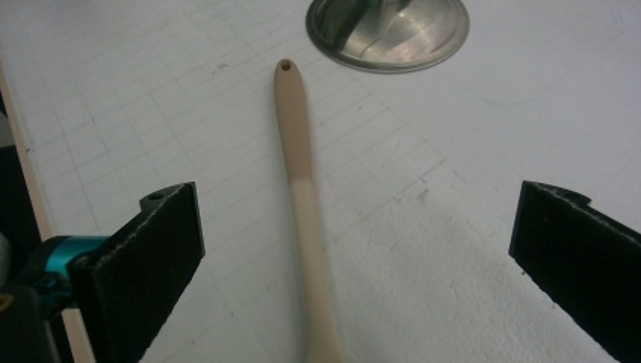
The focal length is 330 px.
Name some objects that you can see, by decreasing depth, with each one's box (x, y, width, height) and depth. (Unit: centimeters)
metal pot lid: [307, 0, 162, 73]; 28.4 cm
beige spatula: [274, 59, 72, 304]; 17.2 cm

